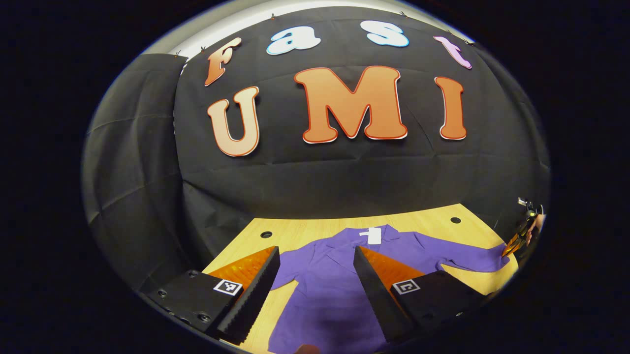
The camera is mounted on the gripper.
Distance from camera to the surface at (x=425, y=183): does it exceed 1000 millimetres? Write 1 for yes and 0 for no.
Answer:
0
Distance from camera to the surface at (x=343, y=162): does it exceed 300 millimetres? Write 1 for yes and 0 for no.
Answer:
1
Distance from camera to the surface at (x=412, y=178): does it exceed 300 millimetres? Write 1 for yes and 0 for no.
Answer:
1
